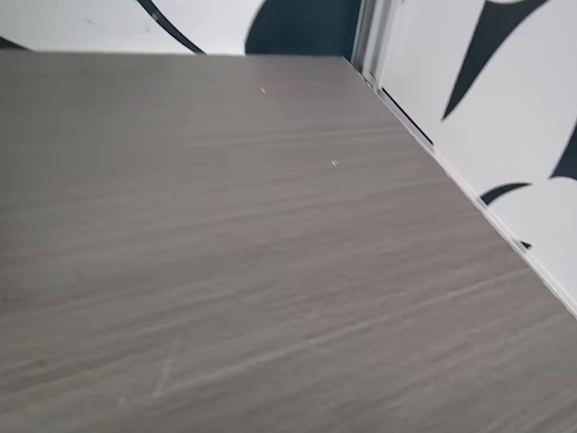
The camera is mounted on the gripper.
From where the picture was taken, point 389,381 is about 19 cm away.
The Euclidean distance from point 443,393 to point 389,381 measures 3 cm.
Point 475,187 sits 39 cm from the camera.
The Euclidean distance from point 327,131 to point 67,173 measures 20 cm.
